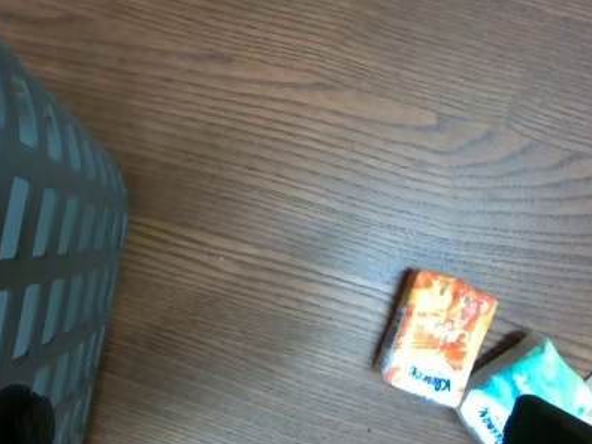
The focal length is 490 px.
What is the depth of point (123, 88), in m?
0.339
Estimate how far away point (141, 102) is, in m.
0.338
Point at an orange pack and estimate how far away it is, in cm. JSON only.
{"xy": [437, 332], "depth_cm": 30.5}
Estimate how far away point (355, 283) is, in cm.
33.3
